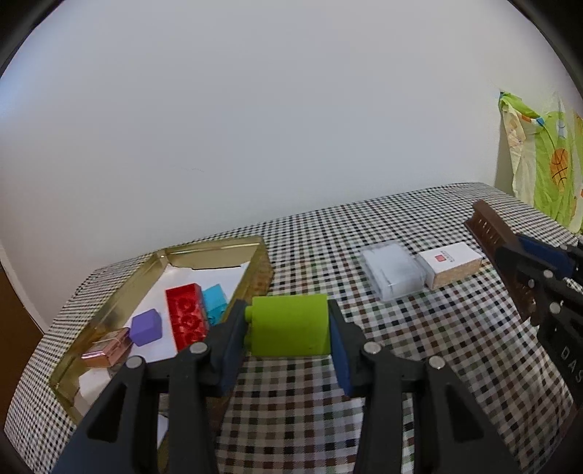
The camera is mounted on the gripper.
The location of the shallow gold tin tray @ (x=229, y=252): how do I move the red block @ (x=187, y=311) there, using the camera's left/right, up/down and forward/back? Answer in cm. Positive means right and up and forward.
[0.2, 4.6, 13.3]
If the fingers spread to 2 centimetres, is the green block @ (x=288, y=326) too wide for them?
yes
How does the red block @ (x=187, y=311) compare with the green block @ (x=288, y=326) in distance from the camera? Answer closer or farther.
farther
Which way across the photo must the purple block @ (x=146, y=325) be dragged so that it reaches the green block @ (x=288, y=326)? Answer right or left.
right
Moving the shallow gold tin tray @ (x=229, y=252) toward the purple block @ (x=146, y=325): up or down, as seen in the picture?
down
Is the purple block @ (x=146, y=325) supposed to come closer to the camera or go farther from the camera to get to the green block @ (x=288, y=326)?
closer
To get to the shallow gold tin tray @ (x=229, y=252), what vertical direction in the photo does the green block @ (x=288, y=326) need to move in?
up
